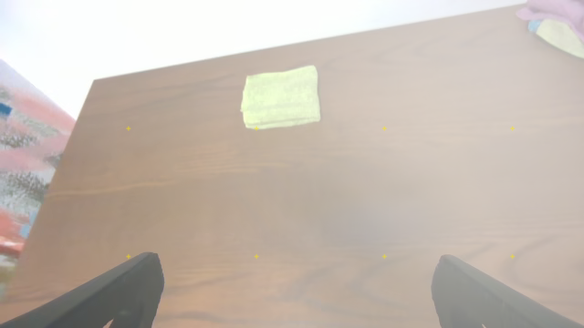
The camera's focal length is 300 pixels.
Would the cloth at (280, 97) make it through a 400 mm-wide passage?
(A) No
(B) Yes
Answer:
(B) Yes
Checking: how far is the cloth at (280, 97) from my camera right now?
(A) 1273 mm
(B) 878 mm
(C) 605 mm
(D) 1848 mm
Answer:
(C) 605 mm
